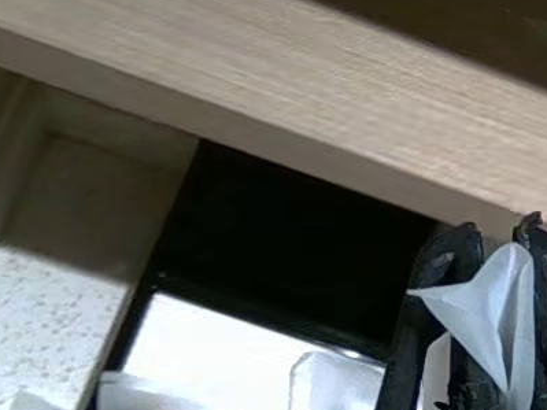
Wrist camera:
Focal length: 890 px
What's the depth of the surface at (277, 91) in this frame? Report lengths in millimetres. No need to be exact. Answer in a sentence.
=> Along the camera's viewing axis, the surface at (277, 91) is 262 millimeters out.
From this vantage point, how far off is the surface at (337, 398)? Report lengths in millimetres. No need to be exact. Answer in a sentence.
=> From where the picture was taken, the surface at (337, 398) is about 444 millimeters away.
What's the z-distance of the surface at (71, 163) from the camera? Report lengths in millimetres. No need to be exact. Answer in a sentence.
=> The photo places the surface at (71, 163) at a depth of 575 millimeters.
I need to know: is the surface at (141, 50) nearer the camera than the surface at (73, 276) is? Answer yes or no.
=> Yes
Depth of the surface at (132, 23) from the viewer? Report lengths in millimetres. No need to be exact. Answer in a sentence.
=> From where the picture was taken, the surface at (132, 23) is about 263 millimeters away.
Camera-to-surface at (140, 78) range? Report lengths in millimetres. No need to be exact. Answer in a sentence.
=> The z-distance from the camera to the surface at (140, 78) is 256 millimeters.
